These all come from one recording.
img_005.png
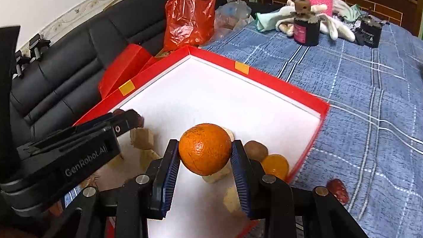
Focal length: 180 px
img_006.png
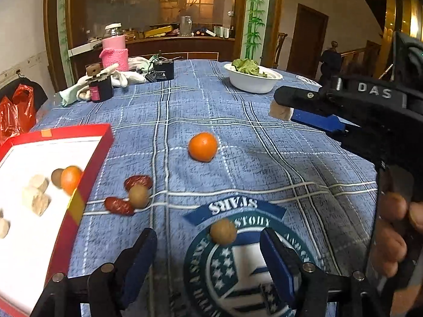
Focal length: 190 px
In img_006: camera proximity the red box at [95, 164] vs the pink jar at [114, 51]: the red box
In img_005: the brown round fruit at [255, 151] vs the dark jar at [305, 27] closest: the brown round fruit
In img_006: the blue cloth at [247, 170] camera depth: 215mm
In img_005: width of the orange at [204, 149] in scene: 32mm
